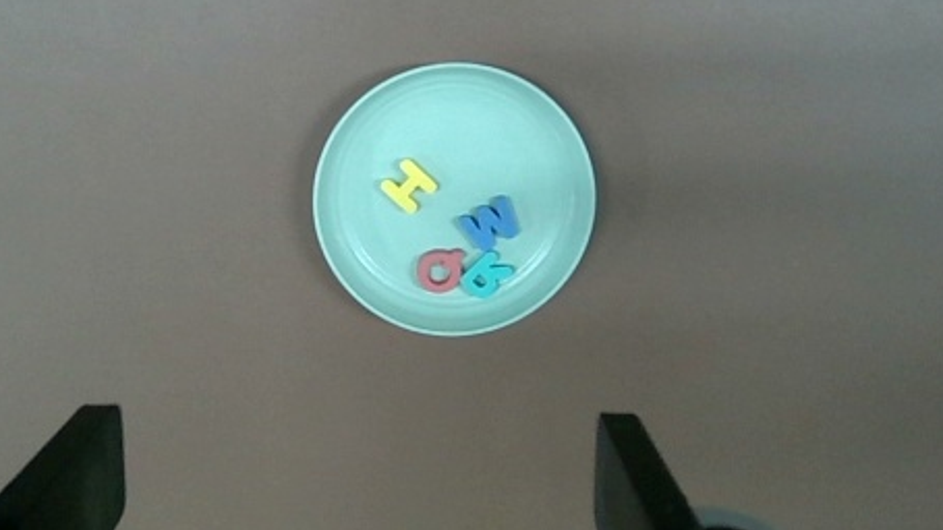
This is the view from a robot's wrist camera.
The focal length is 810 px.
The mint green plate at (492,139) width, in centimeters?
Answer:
It's about 20.0 cm across.
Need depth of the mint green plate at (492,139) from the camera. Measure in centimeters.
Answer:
The depth is 58.8 cm.
